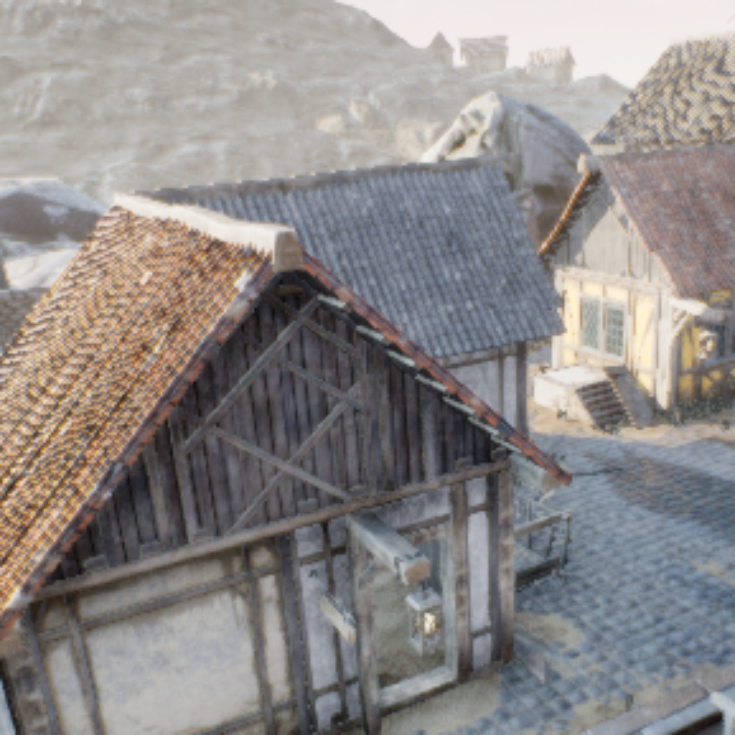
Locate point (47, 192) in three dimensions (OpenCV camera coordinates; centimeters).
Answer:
(-1291, -696, 3389)

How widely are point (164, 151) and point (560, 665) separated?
205 feet

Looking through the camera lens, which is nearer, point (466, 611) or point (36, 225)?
point (466, 611)

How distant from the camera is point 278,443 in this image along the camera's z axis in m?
8.11

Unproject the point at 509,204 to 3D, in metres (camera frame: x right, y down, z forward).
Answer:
(2.85, -3.18, 16.41)

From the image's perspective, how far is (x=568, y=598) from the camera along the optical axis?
1195cm

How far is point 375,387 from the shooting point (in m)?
8.45

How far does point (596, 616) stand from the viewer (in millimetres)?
11452

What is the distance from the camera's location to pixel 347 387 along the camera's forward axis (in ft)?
27.3

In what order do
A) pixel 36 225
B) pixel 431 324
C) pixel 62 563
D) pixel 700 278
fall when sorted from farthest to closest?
1. pixel 36 225
2. pixel 700 278
3. pixel 431 324
4. pixel 62 563

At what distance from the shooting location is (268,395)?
796 cm

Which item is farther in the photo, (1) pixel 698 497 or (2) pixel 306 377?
(1) pixel 698 497

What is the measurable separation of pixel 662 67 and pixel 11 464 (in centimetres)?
2584

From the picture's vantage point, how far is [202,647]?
336 inches

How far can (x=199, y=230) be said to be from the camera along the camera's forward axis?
897cm

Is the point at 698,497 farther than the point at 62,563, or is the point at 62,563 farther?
the point at 698,497

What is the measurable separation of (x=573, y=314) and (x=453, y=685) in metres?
13.0

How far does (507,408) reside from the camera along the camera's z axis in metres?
16.4

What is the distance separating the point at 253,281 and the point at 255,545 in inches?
121

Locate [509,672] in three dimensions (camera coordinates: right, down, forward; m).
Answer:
(1.88, 4.04, 10.40)

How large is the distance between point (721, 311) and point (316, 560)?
42.3 ft

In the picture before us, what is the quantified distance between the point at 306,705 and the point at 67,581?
3382mm

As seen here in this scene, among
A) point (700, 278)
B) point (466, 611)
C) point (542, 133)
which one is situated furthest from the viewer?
point (542, 133)
